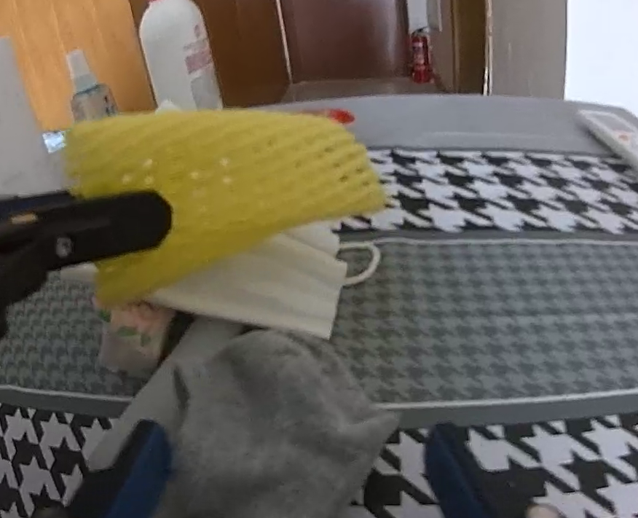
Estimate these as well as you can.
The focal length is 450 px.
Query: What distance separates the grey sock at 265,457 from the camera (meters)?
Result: 0.109
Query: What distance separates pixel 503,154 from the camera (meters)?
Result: 0.323
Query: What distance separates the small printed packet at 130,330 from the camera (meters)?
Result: 0.165
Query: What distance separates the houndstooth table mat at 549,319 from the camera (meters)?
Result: 0.178
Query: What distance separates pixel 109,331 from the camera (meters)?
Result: 0.162
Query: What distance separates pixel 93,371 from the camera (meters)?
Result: 0.183
